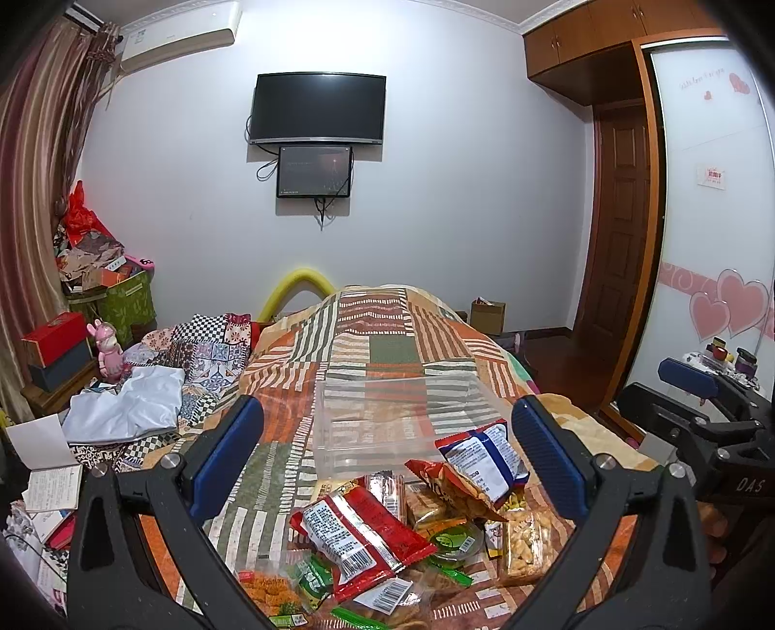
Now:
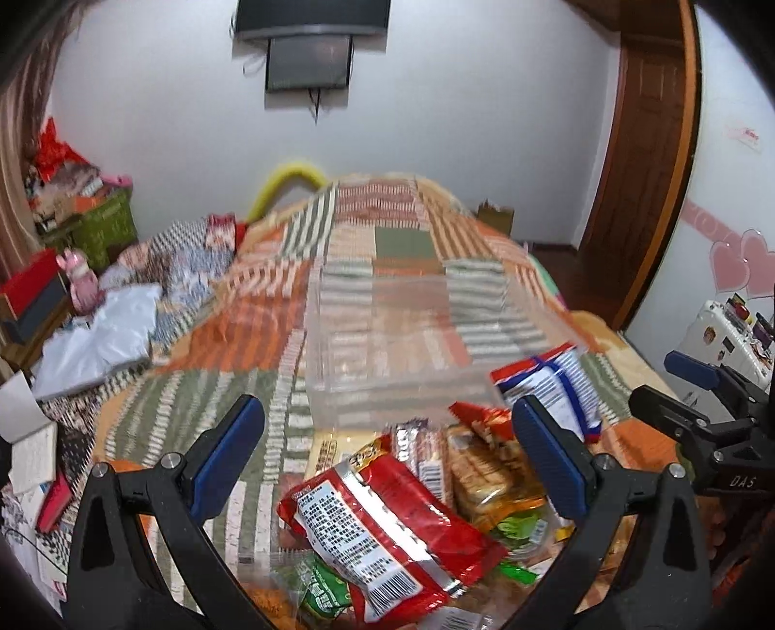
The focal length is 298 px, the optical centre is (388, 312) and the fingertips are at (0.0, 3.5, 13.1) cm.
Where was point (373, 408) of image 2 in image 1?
[360, 469]
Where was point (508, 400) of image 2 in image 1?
[448, 458]
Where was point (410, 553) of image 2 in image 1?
[371, 542]
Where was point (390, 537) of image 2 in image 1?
[358, 531]
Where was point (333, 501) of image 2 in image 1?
[325, 511]
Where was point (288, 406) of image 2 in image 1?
[299, 466]
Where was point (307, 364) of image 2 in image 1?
[314, 440]
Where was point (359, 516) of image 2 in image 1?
[341, 519]
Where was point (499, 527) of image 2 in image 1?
[436, 538]
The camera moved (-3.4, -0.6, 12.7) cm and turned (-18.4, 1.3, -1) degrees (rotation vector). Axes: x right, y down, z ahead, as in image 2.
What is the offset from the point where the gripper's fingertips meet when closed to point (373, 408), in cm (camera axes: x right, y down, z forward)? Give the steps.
In image 1: (360, 469)
Lens distortion: too large to triangulate
Depth by eye ~ 22.1 cm
Right of the camera ~ -1.2 cm
Down from the camera ~ 7.4 cm
From the fingertips = (right, down, depth) - fingertips = (-1.2, 7.4, 22.1) - (0.0, 3.5, 13.1) = (-1.2, 3.9, 9.0) cm
Is that point where the fingertips would close? no
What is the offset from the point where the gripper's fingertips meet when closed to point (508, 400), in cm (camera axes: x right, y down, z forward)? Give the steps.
In image 1: (448, 458)
Lens distortion: noticeable, but triangulation still works here
With the camera's turn undone = (448, 458) rotated by (18.4, -1.3, 1) degrees = (434, 353)
Shift in x = 434 - 508 = -74 px
Pixels from centre = 434 - 388 = 46 px
Depth = (focal length * move right - pixels from centre * move ahead) / shift = (298 * (-3.4) - 46 * 12.7) / (-74) = (-1013.2 - 584.2) / (-74) = -1597.4 / (-74) = 21.6 cm
Right of the camera ~ 9.5 cm
Down from the camera ~ 6.9 cm
From the fingertips = (right, down, depth) - fingertips = (9.5, 6.9, 21.6) - (0.0, 3.5, 13.1) = (9.5, 3.4, 8.5) cm
Is that point where the fingertips would close? no
